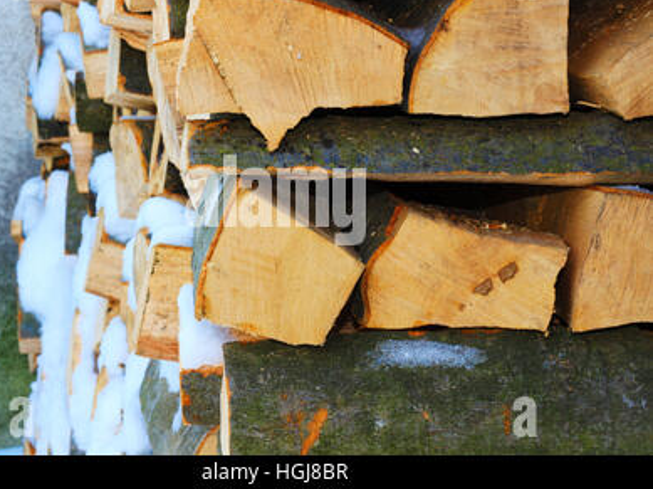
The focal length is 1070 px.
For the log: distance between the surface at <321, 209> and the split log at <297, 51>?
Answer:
14 centimeters
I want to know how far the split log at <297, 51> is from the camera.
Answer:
71 centimeters
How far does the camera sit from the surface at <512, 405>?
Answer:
79 centimeters
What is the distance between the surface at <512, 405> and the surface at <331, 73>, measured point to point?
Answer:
28 centimeters
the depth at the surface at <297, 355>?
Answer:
79 centimeters
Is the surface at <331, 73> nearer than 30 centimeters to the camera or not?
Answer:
No
